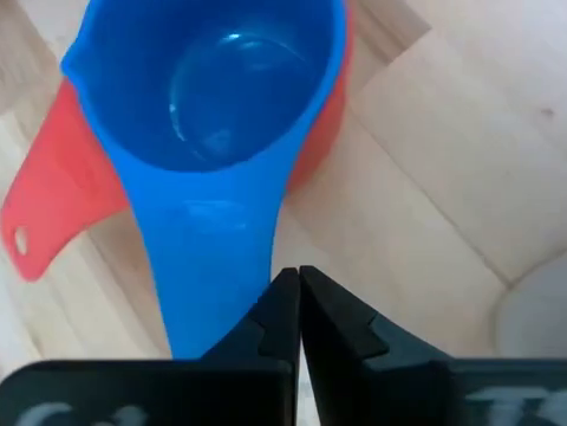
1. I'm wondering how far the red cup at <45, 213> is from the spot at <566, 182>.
17.3 cm
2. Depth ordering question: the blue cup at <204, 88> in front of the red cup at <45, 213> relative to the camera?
no
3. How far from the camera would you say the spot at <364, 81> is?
15.3 cm
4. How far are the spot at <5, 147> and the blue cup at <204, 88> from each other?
11.7 cm
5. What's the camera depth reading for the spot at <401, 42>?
15.2 cm
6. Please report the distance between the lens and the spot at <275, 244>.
15.2 cm
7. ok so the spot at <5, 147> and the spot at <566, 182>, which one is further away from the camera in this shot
the spot at <5, 147>
